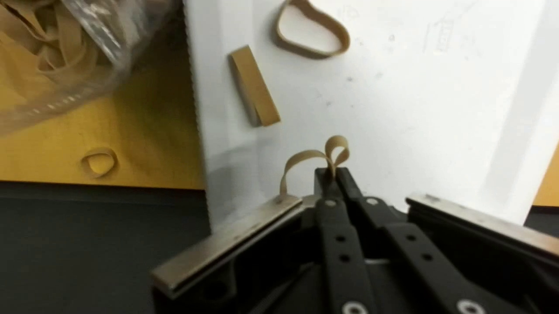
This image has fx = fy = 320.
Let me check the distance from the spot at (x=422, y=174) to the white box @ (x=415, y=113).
About 2.1 inches
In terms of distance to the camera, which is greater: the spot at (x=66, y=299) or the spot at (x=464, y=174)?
The spot at (x=66, y=299)
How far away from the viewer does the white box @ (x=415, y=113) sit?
About 9.4 inches
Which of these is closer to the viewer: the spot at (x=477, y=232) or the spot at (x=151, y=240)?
The spot at (x=477, y=232)
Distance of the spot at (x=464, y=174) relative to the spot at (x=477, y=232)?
About 6.9 inches
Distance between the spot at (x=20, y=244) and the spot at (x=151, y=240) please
About 6.3 inches
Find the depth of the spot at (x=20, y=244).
About 15.9 inches
